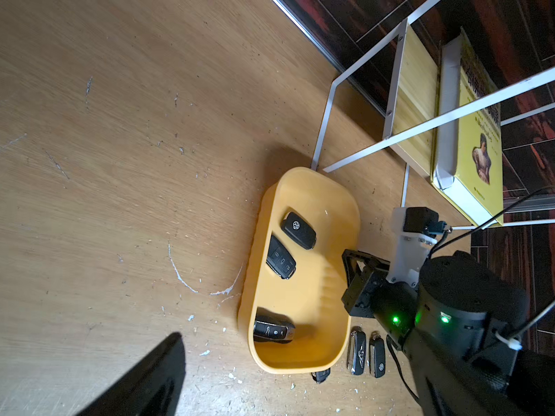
how far is it point column 63, row 32 to point column 73, row 293
[A] 151 millimeters
[B] 256 millimeters
B
how far is it point column 256, row 221 to point column 204, row 268
[A] 195 millimeters
[B] 137 millimeters
[C] 67 millimeters
[D] 96 millimeters
D
how far is it point column 28, row 179 to point column 134, row 142
[A] 95 millimeters
[B] 416 millimeters
[C] 199 millimeters
A
